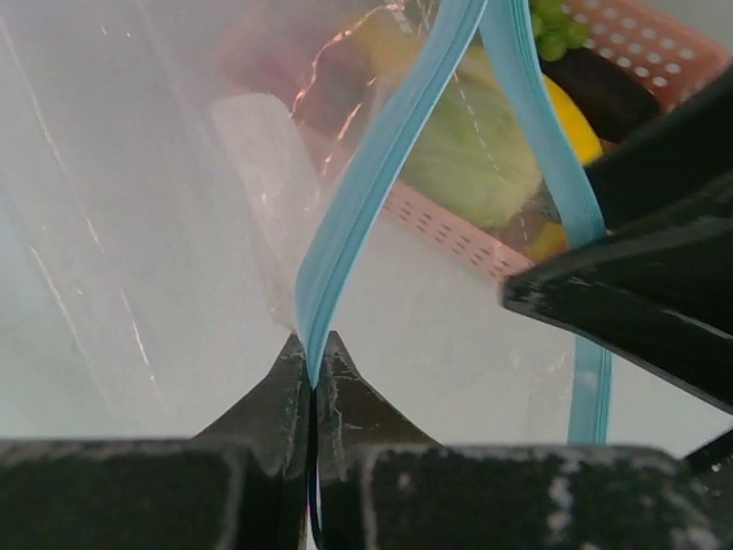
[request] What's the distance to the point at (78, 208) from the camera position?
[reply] 416mm
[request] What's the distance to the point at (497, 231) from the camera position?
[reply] 375mm
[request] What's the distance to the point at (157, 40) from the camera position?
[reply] 454mm
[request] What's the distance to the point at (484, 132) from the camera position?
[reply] 351mm
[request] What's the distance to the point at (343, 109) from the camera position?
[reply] 426mm
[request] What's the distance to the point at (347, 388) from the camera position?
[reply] 102mm
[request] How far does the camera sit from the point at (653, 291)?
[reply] 164mm
